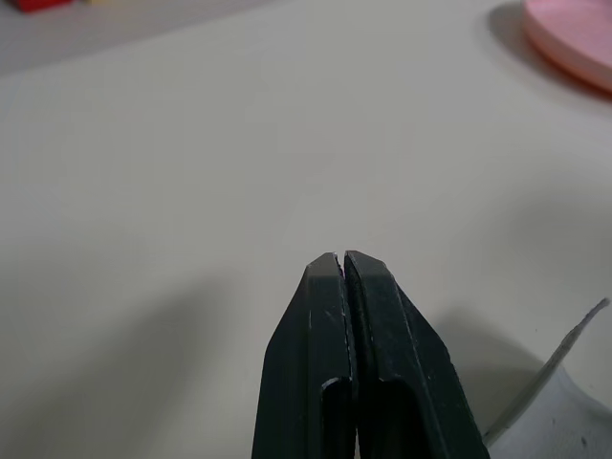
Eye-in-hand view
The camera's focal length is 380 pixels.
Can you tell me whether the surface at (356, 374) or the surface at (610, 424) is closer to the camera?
The surface at (356, 374).
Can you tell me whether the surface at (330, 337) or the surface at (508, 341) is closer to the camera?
The surface at (330, 337).
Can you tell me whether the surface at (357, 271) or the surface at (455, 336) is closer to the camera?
The surface at (357, 271).
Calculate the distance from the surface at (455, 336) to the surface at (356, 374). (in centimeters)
11.0 cm.
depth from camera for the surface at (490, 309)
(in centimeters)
16.5 cm.
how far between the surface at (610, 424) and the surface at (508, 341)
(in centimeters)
4.3 cm.
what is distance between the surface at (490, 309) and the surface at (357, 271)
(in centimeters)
11.3 cm.
